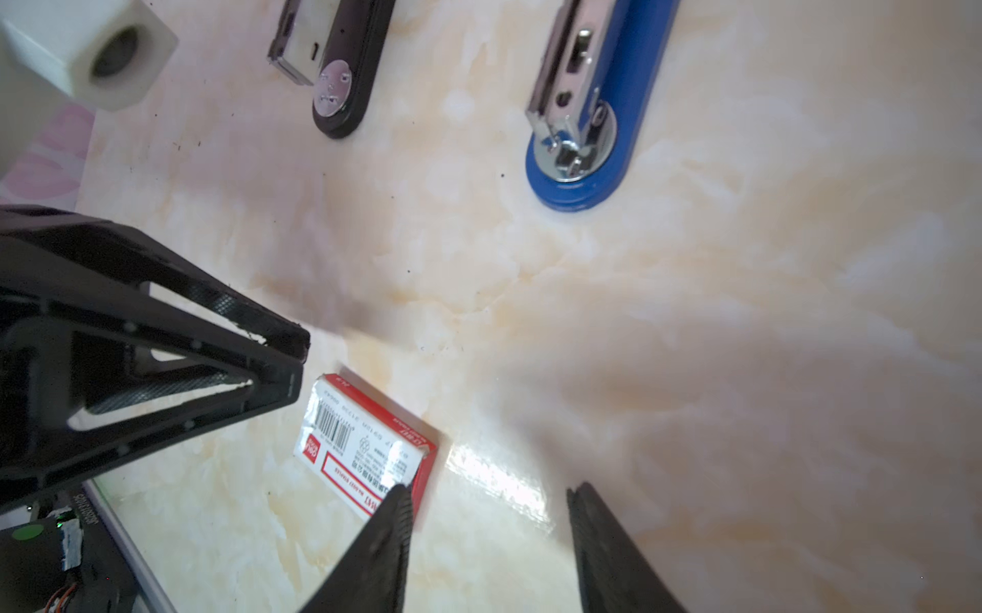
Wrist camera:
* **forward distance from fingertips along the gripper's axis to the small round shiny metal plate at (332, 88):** 15.2 cm
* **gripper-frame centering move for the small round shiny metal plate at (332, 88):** 8.0 cm left and 10.3 cm up
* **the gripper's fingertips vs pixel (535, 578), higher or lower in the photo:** higher
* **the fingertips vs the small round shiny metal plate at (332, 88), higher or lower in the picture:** lower
